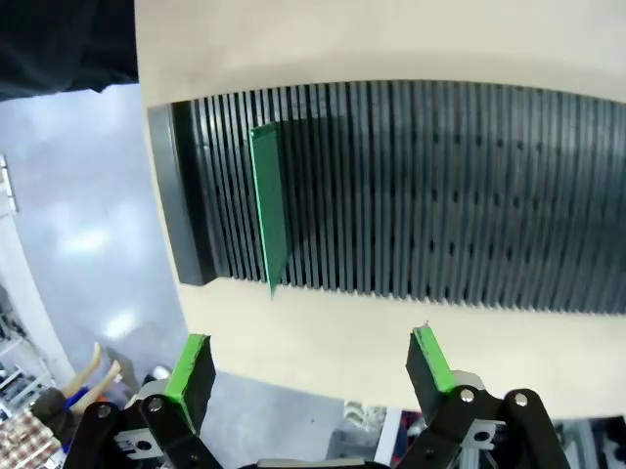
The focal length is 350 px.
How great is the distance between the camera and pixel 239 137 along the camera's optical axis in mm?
294

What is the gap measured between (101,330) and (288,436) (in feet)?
5.098

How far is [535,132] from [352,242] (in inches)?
6.79

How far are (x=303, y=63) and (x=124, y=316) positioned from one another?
2223 mm

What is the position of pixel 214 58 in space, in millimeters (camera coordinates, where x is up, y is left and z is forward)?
(170, 91, 293)

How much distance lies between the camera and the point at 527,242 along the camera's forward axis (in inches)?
9.65

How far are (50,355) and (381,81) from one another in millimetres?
3949

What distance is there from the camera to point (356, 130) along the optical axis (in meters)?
0.259

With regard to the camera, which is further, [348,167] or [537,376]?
[537,376]

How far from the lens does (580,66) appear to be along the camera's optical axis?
19.6 centimetres

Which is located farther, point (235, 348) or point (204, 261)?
point (235, 348)

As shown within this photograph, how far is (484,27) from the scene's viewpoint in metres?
0.214

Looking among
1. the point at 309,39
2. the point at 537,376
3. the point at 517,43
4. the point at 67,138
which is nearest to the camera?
the point at 517,43

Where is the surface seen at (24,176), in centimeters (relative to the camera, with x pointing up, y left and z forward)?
(45.9, 208.0, 193.3)

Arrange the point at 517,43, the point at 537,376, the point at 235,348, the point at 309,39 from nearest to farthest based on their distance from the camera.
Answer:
the point at 517,43 < the point at 309,39 < the point at 537,376 < the point at 235,348

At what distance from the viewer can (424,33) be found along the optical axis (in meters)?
0.232

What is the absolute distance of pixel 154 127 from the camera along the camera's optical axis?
0.948ft

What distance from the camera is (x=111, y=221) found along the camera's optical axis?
5.681 ft

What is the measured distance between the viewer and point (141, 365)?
2214mm

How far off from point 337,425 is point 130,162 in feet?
5.377

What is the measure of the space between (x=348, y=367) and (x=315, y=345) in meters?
0.046

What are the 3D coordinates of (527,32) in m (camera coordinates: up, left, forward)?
(0.159, -0.165, 0.203)
